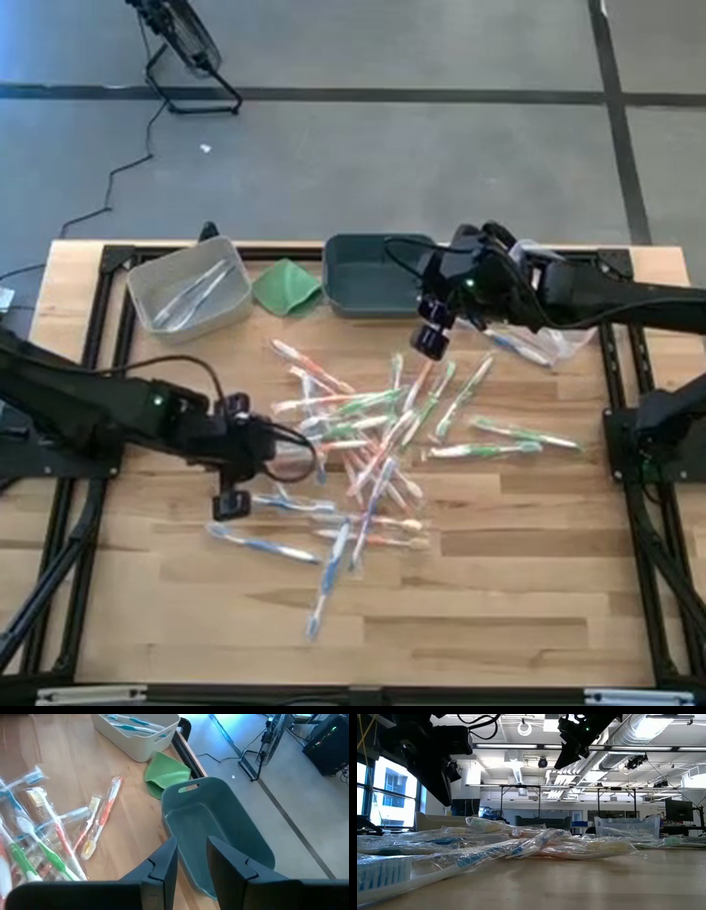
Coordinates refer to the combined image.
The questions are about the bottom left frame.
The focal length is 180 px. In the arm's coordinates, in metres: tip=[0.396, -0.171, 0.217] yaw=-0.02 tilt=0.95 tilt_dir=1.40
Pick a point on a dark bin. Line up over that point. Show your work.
Dark bin: pixel (218, 823)
Going straight down, the gripper lands at: (156, 895)
Gap right in the image ≈ 0.125 m
Gap up in the image ≈ 0.147 m
Image right, in the arm's axes = (cos(yaw), sin(yaw)) = (cos(-0.02), sin(-0.02)) = (1.000, -0.020)
Image up, in the arm's axes = (-sin(yaw), cos(yaw)) = (0.020, 1.000)
Move = gap right × image right + gap up × image up = 0.125 × (1.000, -0.020) + 0.147 × (0.020, 1.000) = (0.128, 0.144) m
New position = tip + move = (0.396, -0.171) + (0.128, 0.144) = (0.524, -0.027) m
Distance to move = √(0.128² + 0.144²) = 0.193 m
Lined up before the move (within 0.02 m)? 0.193 ≥ 0.02, so no
